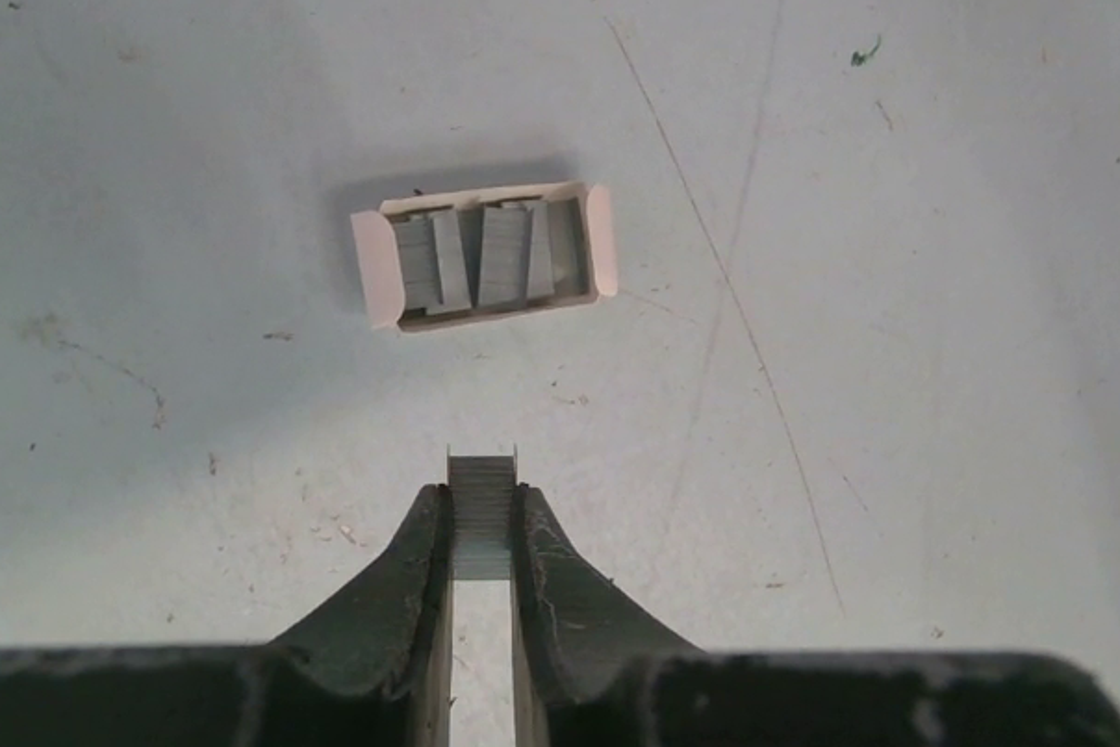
Prompt: What is the depth value of the small white printed cardboard box at (479, 254)?
a) 36 centimetres
b) 60 centimetres
c) 12 centimetres
d) 21 centimetres
Response: d

Prompt: Length of the small white printed cardboard box at (479, 254) (longest side)?
a) 3 centimetres
b) 7 centimetres
Response: b

Prompt: Give your best guess for how wide the small white printed cardboard box at (479, 254) is.
a) 2 centimetres
b) 3 centimetres
Response: b

